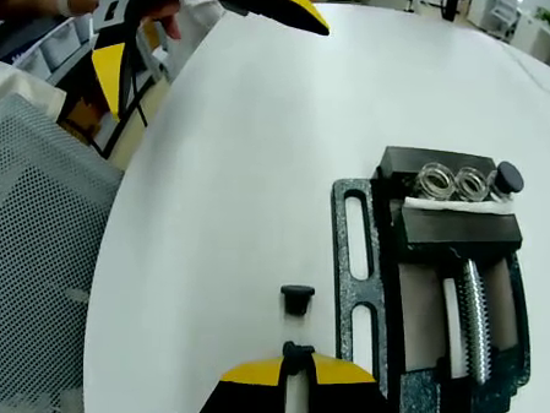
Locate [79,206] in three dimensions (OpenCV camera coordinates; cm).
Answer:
(-18.3, -0.6, 19.2)

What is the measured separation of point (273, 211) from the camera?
173 millimetres

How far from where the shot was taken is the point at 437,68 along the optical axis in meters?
0.26

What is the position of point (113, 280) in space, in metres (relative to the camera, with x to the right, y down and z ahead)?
(-0.122, 0.051, 0.162)

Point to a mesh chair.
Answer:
(9, 292)

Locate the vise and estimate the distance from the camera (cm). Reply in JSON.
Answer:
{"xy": [436, 278], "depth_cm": 11.1}

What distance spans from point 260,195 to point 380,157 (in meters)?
0.10

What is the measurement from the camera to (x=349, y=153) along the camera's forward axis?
19.2 centimetres

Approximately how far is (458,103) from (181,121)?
0.972 ft

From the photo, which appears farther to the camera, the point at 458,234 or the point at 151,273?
the point at 151,273

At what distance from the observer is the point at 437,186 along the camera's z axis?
113mm

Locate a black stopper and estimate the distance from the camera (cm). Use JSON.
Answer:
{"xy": [508, 179], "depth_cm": 9.2}

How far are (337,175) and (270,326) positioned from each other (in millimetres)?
112

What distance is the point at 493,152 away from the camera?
182 millimetres

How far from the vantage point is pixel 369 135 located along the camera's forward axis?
0.20 meters

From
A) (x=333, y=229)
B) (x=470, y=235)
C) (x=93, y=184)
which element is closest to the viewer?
(x=470, y=235)

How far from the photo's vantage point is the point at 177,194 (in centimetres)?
19.2

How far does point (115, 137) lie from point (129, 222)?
163.6 cm

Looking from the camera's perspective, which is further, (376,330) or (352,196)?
(352,196)

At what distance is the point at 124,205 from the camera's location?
19.7cm
